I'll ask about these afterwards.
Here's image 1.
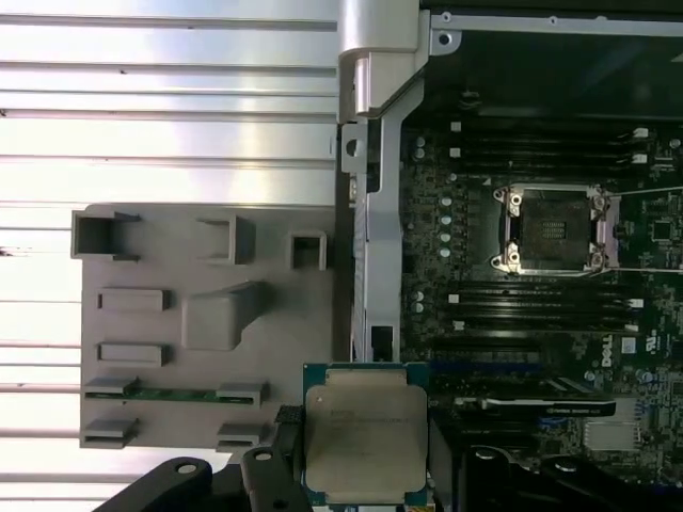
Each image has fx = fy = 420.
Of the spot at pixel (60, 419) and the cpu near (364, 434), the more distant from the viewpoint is the spot at pixel (60, 419).
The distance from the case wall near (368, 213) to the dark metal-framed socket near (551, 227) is 21 cm.
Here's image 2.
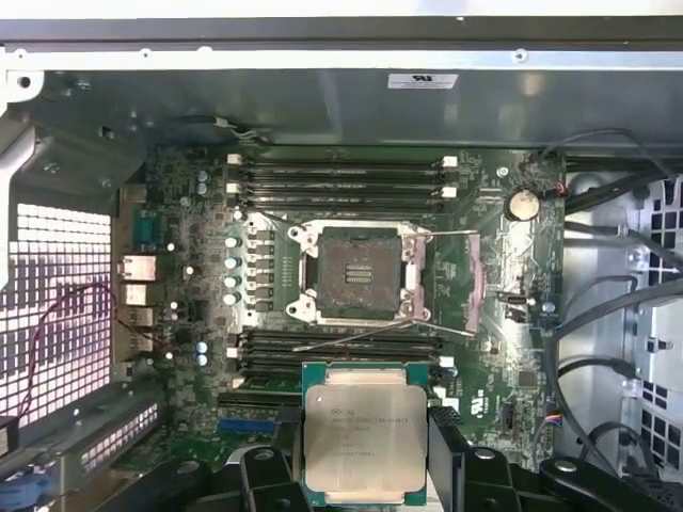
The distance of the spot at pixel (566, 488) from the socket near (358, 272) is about 22 cm.
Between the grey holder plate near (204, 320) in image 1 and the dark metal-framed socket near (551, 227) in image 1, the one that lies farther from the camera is the dark metal-framed socket.
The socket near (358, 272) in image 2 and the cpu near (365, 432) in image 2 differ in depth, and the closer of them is the cpu.
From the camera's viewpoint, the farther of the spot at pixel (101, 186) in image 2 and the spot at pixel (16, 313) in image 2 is the spot at pixel (101, 186) in image 2.
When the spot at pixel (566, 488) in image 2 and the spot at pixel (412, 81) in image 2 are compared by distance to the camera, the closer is the spot at pixel (566, 488) in image 2.
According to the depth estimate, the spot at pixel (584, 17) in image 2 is 15 cm from the camera.
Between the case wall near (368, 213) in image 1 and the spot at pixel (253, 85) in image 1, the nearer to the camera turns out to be the case wall near (368, 213) in image 1.
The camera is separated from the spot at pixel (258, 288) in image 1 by 36 cm.
